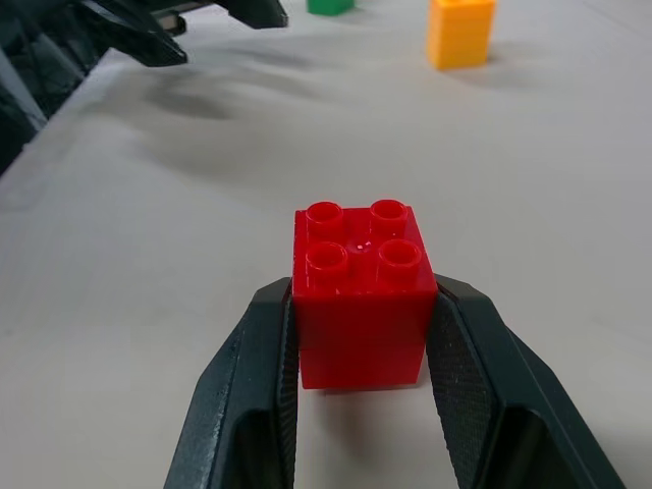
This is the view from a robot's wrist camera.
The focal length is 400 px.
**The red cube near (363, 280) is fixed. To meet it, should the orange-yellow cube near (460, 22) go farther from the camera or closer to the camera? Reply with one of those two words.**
closer

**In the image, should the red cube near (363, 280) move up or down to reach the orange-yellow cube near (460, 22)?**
up

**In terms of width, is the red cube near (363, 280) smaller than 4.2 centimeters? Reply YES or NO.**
YES

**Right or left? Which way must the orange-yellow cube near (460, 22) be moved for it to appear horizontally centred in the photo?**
left

